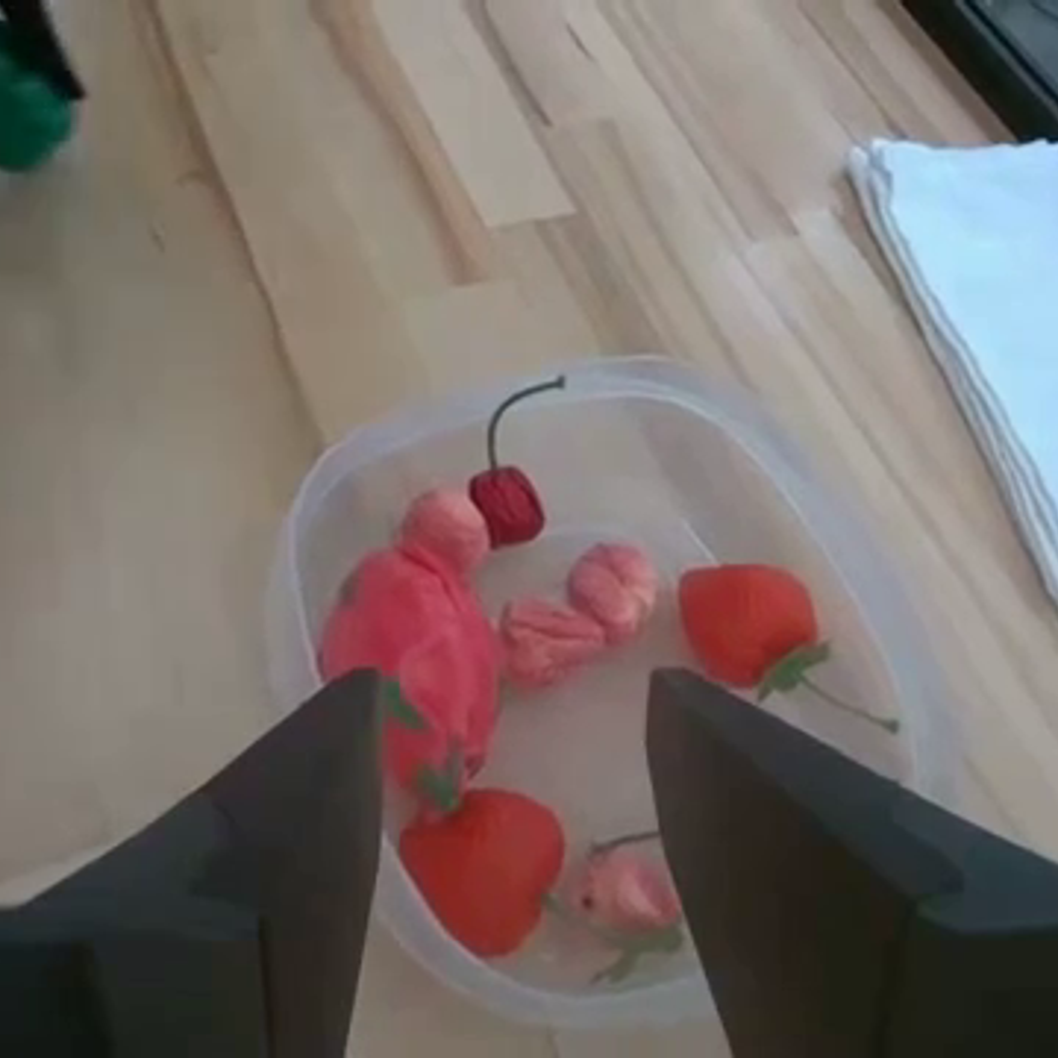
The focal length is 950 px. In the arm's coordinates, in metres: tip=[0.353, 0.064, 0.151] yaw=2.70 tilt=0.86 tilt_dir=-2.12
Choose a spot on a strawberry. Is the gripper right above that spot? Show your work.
Strawberry: pixel (483, 853)
Spot straight below the gripper: (411, 880)
Gap right in the picture: about 0.016 m
Gap up in the picture: about 0.005 m
Picture right, in the arm's axes = (cos(yaw), sin(yaw)) = (cos(2.70), sin(2.70)) = (-0.904, 0.427)
Picture up, in the arm's axes = (-sin(yaw), cos(yaw)) = (-0.427, -0.904)
Move = gap right * picture right + gap up * picture up = 0.016 * (-0.904, 0.427) + 0.005 * (-0.427, -0.904) = (-0.017, 0.002) m
Goal = tip + move = (0.353, 0.064) + (-0.017, 0.002) = (0.336, 0.066) m
Length of the move = sqrt((-0.017)^2 + 0.002^2) = 0.017 m
Lined up (within 0.02 m)? 0.017 < 0.02, so yes
